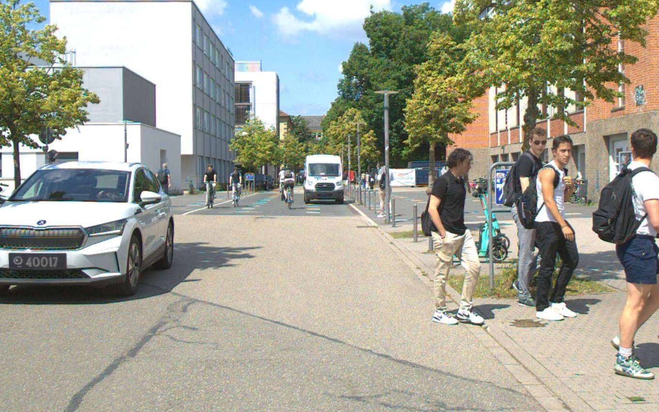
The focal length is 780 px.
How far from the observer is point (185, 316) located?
27.9 ft

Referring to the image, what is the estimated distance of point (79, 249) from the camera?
359 inches

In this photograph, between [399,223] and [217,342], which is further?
[399,223]

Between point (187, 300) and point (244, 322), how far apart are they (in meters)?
1.65

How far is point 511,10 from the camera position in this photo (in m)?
9.66

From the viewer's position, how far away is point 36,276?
30.0 feet

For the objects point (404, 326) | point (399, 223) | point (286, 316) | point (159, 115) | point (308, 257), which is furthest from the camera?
point (159, 115)

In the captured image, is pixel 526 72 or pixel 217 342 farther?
pixel 526 72

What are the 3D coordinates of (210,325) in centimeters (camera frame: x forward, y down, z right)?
(803, 116, -121)

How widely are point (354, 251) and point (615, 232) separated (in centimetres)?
995

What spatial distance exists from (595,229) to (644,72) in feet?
71.1

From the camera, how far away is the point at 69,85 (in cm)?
3062

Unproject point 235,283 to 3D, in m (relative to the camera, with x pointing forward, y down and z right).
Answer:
(11.06, 1.04, -1.31)

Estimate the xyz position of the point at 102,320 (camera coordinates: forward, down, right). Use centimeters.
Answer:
(828, 114, -237)

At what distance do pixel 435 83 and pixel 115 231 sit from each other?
10.5 meters

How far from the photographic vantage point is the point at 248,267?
1293 cm

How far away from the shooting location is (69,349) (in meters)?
6.95

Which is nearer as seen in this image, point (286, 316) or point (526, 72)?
point (286, 316)

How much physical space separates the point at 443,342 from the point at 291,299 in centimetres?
280

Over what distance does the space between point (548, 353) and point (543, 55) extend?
3832 millimetres

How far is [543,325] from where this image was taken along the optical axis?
8014mm

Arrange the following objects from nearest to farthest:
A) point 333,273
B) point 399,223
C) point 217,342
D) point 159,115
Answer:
point 217,342, point 333,273, point 399,223, point 159,115

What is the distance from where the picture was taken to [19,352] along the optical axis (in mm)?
6841
